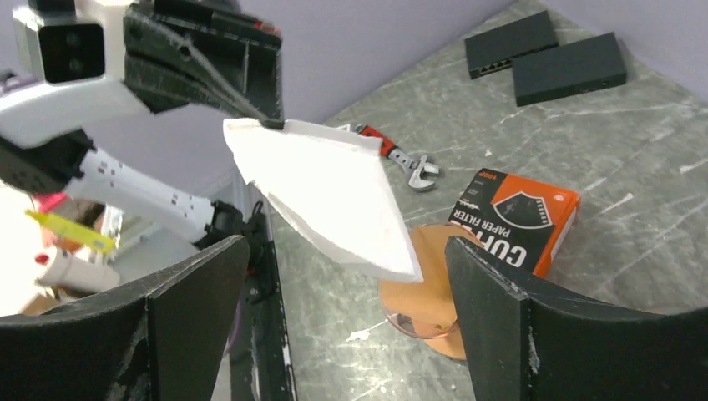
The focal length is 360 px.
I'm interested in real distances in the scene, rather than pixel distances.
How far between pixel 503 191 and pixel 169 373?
0.476m

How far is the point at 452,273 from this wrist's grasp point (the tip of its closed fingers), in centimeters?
4.4

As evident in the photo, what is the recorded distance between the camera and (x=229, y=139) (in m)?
0.209

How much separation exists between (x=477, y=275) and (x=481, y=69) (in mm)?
671

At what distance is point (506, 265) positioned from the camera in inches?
4.23

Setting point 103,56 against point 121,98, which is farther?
point 121,98

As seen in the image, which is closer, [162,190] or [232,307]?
[232,307]

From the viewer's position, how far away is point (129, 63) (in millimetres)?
245

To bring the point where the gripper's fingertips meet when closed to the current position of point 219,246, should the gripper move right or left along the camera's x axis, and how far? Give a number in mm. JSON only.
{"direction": "left", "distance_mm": 43}

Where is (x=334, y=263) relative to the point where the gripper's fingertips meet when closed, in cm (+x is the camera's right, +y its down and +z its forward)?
(-4.0, 9.5, 48.7)

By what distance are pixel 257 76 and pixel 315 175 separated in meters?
0.096

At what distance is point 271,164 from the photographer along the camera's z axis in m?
0.205

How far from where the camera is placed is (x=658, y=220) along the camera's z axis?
0.443m

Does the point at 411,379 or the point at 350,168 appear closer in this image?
the point at 350,168

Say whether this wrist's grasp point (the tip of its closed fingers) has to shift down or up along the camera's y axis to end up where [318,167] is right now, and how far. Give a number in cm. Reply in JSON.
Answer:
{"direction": "up", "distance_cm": 3.7}

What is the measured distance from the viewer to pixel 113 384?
0.228 ft

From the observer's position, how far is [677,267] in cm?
41.0

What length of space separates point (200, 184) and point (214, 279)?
0.895m

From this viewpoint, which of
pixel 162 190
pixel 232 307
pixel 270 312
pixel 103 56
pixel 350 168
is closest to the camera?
pixel 232 307

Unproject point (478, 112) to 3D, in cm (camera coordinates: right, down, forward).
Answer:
(21.7, -15.8, 66.3)

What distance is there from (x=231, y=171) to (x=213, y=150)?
3.01 inches

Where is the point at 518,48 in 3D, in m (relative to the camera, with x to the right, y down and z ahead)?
(0.291, -0.277, 0.665)

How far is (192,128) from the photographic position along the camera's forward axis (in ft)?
2.658

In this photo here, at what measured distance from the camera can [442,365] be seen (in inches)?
18.47

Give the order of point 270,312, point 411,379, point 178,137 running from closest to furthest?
point 411,379 → point 270,312 → point 178,137

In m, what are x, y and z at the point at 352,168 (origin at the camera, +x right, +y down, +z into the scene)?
(-0.005, -0.019, 0.231)

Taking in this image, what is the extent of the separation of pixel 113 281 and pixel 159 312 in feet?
3.225
